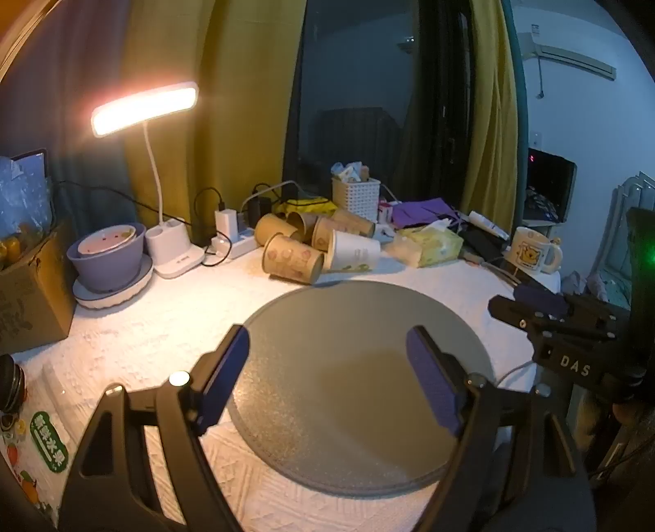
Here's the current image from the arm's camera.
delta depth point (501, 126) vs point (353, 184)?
about 256 mm
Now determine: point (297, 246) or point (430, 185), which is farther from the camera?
point (430, 185)
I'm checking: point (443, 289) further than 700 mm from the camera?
no
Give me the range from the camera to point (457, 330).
about 298 mm
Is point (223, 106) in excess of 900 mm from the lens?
no
